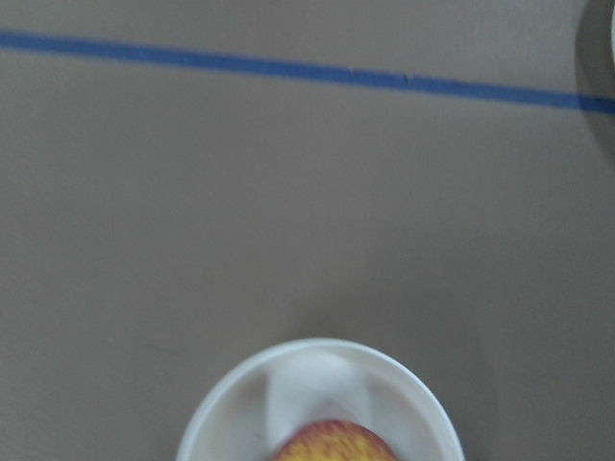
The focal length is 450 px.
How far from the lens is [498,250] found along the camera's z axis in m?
0.242

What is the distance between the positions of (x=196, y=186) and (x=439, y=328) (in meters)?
0.147

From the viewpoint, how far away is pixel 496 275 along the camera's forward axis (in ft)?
0.789

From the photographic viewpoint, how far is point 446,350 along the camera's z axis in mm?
230

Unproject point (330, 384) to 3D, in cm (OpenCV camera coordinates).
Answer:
(1.1, 7.6, 22.4)

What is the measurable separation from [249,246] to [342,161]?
67 mm

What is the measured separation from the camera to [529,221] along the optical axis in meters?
0.246

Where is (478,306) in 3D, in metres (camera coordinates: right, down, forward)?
(0.090, 0.039, 0.236)

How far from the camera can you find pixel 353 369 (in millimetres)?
223

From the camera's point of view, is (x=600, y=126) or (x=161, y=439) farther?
(x=600, y=126)

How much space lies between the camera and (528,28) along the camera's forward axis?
0.261 metres

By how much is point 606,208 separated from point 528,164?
0.162ft

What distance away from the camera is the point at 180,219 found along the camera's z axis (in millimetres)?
231

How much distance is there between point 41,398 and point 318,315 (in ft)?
0.464

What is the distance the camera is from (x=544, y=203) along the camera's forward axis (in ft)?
0.815

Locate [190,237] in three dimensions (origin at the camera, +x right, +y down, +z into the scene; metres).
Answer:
(-0.060, 0.003, 0.230)

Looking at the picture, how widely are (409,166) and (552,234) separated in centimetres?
8.8

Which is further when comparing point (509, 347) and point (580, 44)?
point (580, 44)

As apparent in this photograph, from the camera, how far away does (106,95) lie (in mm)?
240

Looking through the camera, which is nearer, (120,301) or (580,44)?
(120,301)

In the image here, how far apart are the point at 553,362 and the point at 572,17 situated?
0.201m
